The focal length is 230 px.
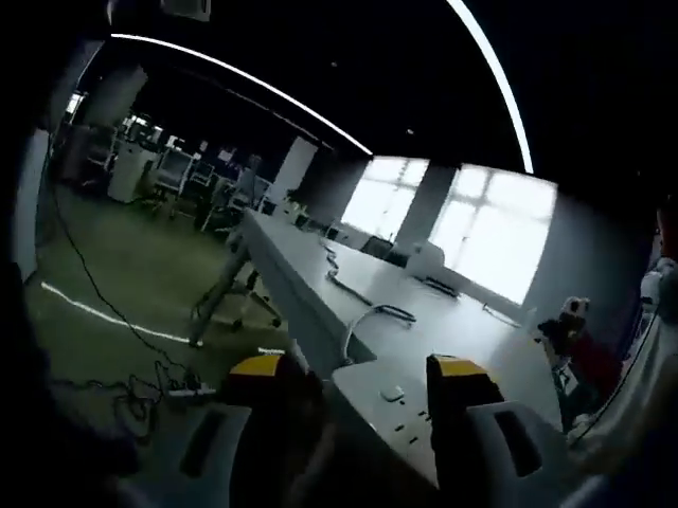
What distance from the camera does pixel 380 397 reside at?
12.8cm

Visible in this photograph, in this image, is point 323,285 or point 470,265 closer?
point 323,285

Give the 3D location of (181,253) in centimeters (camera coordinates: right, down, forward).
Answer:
(-165.7, -1.4, 167.4)

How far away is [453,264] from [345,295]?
9.641 ft

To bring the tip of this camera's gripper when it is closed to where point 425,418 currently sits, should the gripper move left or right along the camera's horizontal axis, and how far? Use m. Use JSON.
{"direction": "right", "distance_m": 0.051}

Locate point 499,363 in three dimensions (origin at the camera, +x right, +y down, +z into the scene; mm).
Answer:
(284, 213, 330)

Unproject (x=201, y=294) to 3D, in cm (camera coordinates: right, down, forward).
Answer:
(-109.6, 28.7, 131.6)

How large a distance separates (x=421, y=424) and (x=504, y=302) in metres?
2.85

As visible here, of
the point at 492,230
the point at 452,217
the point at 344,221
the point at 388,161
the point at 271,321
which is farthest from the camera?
the point at 344,221

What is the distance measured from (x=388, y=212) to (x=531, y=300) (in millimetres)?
2869

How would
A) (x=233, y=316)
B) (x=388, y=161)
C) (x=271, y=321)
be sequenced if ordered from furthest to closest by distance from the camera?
(x=388, y=161) > (x=271, y=321) > (x=233, y=316)

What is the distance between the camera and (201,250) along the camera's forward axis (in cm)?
201.6

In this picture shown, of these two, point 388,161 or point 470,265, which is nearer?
point 470,265

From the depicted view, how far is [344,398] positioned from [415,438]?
0.05 metres

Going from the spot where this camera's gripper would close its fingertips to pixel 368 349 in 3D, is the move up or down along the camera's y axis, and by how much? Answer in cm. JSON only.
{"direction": "down", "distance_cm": 4.8}

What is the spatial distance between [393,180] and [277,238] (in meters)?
4.01

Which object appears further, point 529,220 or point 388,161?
point 388,161

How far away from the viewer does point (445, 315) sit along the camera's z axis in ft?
1.90

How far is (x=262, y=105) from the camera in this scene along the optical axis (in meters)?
3.87

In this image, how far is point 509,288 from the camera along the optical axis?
227.2 cm

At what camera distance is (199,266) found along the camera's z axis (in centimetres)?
168.4

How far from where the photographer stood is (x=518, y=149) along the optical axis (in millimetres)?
2159

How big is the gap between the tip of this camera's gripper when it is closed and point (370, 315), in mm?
210

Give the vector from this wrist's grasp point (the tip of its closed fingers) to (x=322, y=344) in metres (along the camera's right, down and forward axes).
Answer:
(-0.037, 0.062, 0.139)

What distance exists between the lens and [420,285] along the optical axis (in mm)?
1080

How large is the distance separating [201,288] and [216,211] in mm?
2130

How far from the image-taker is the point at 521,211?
2333 millimetres
